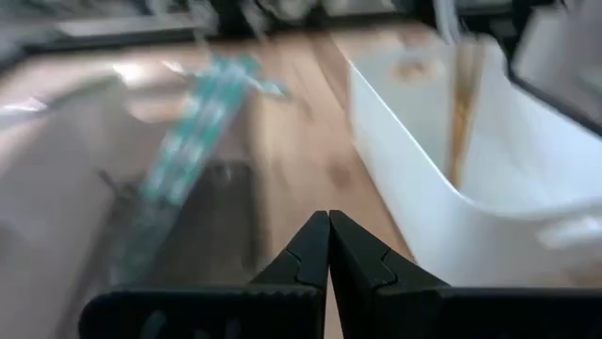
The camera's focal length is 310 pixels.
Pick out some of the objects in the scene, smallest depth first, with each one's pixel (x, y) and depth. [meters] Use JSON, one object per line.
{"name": "white plastic bin", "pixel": [526, 210], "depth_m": 0.226}
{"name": "wooden stick", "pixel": [469, 57], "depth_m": 0.266}

